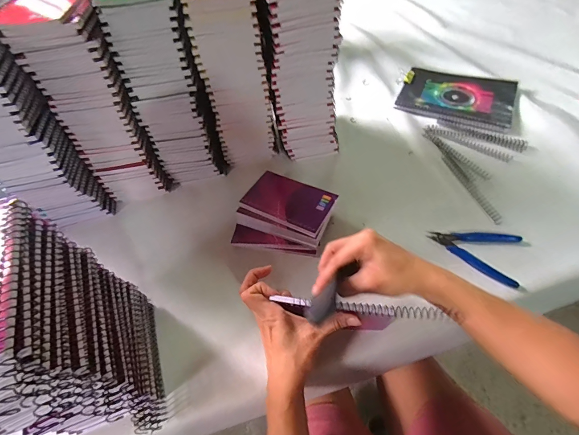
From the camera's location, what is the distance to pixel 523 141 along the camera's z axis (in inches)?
22.77

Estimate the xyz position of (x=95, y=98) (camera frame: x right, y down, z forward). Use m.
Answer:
(-0.254, -0.156, 0.429)

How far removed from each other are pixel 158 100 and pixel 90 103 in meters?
0.09

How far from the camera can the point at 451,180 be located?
54.3 cm

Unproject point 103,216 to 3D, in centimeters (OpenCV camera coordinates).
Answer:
(-30.3, -0.2, 53.3)

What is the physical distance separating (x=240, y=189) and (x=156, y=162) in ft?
0.47

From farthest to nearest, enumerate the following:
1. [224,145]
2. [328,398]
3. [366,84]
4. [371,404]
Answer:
[371,404]
[366,84]
[224,145]
[328,398]

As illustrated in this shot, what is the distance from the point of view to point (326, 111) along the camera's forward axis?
52.4cm

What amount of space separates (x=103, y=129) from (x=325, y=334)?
1.349 feet

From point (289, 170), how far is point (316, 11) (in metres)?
0.25

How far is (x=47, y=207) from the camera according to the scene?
19.65 inches

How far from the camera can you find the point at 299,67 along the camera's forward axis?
0.46 metres

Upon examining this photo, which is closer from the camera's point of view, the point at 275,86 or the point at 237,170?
the point at 275,86

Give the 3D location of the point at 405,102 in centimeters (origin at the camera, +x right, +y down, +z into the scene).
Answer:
(23.3, -23.1, 65.6)

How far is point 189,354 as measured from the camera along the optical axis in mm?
400

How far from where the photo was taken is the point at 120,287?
0.37m

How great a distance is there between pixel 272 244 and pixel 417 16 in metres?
0.82

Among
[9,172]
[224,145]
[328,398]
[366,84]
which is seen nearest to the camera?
[9,172]

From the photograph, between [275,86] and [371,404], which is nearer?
[275,86]

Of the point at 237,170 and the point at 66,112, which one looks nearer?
the point at 66,112

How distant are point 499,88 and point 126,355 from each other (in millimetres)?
779

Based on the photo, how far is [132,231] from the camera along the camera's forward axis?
1.729 ft

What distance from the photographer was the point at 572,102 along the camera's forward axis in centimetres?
63.0
